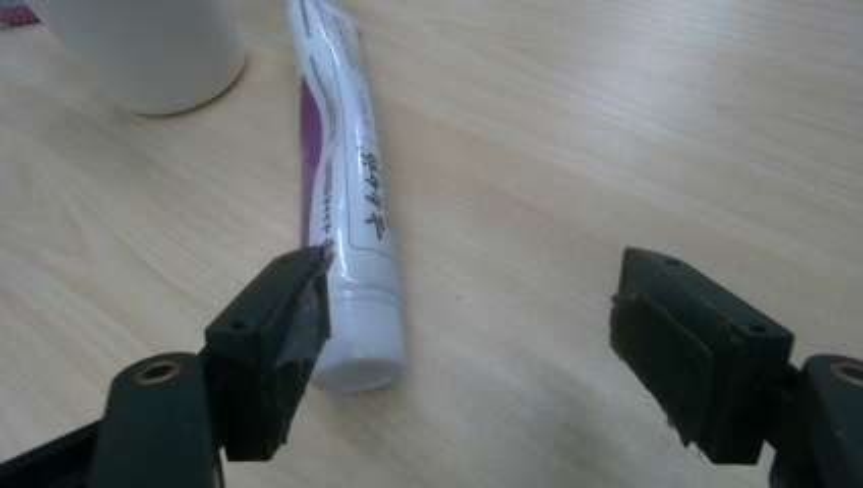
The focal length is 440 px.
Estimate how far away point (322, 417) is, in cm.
12.8
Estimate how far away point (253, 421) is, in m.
0.07
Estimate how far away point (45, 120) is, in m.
0.22
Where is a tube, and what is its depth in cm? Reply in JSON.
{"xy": [361, 360], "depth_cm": 10.9}
